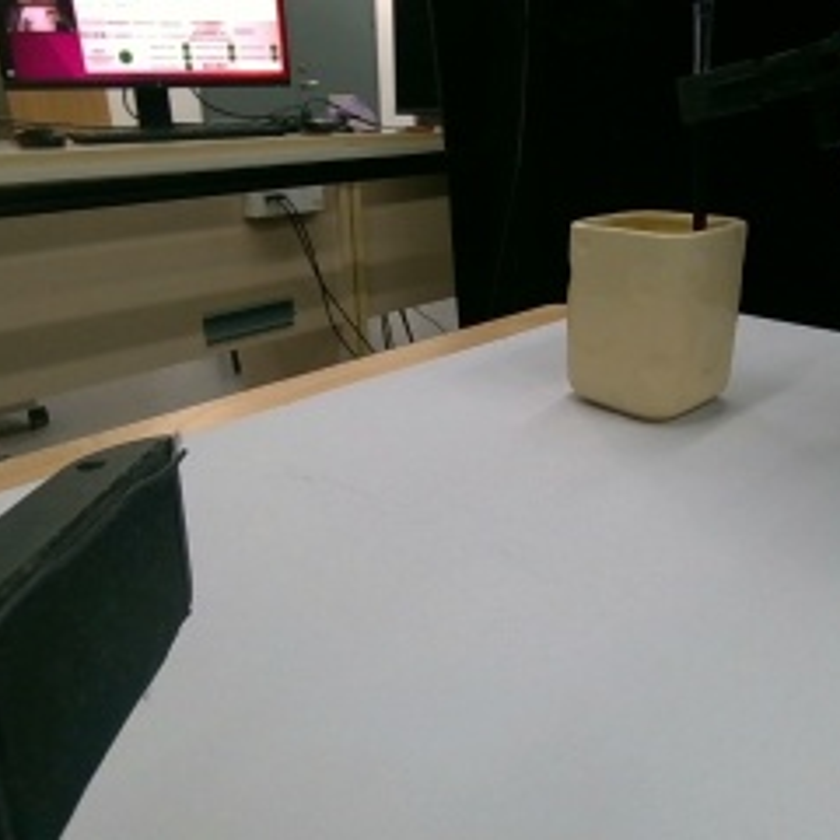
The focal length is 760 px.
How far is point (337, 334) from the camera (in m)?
1.729
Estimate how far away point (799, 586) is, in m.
0.292
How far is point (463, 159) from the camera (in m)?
1.462
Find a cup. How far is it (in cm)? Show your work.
Position in the image: (656, 271)
Opposite edges: (567, 310), (735, 319)
Size in pixels = √((735 − 567)² + (319 − 310)²) = 168 px
True size ≈ 9.6 cm
Distance = focal length × true size / size in pixels = 760 × 9.6 / 168 = 43.4 cm
